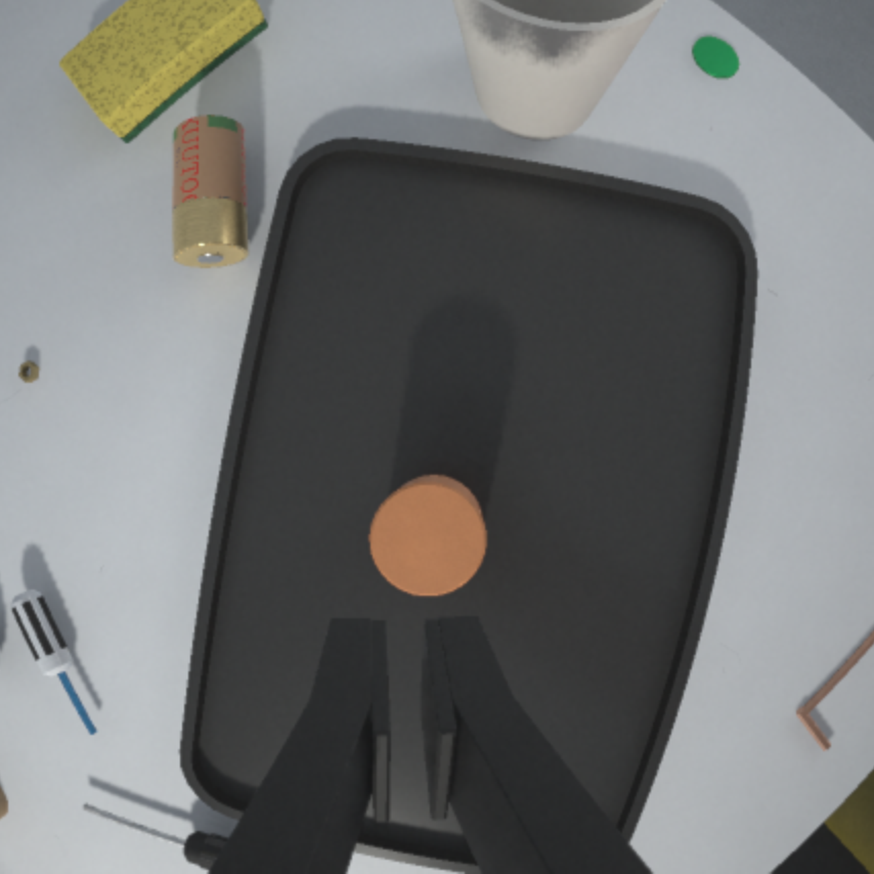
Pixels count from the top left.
[INFO] offset from gripper axis to the hex key located at [846, 670] (cm; use signs: + is left and up): -21.5, -11.4
[INFO] gripper line to the screwdriver located at [48, 643], vertical (wrist cam) (cm; positive means up): -11.5
[INFO] fingers to the screwdriver located at [195, 846] forward along the gripper's axis (cm): 9.2
[INFO] gripper advance to level with the nut located at [25, 371] (cm): 19.7
[INFO] the battery located at [209, 193] fingertip range (cm): 20.8
[INFO] the hex key located at [846, 670] depth along approach from the gripper tips (cm): 9.0
[INFO] lateral move to align with the screwdriver located at [48, 643] (cm; positive means left): +16.0
